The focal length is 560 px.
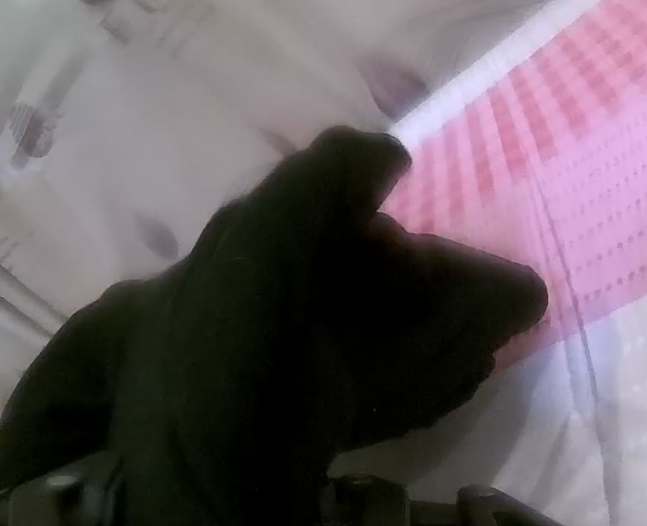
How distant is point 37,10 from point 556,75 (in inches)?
21.55

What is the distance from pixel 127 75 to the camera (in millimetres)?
586

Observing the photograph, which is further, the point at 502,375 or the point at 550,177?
the point at 550,177

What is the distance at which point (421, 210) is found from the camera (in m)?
0.391

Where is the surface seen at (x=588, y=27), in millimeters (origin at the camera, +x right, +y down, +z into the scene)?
(207, -181, 365)

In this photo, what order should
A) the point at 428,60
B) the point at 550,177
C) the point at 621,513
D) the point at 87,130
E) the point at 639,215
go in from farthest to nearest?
the point at 87,130
the point at 428,60
the point at 550,177
the point at 639,215
the point at 621,513

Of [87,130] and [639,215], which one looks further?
[87,130]

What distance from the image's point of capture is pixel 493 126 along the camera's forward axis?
392 millimetres

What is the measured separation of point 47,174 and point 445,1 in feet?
1.788

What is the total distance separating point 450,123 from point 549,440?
0.328m

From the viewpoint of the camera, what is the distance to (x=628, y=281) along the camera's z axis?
199 millimetres

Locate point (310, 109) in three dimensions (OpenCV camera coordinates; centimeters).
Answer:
(-0.9, -15.8, 56.3)

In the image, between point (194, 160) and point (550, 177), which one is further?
point (194, 160)

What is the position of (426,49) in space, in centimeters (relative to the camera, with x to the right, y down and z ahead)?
(10.5, -20.5, 50.9)

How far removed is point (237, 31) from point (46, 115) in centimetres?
28.9

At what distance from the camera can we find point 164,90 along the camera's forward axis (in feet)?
1.937

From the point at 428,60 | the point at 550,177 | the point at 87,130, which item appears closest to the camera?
the point at 550,177

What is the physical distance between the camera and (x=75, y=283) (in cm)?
76.0

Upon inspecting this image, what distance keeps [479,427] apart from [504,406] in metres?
0.013

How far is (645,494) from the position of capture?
0.136m

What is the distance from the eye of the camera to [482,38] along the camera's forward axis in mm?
488

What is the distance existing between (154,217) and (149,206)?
0.69 inches

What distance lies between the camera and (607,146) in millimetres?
266
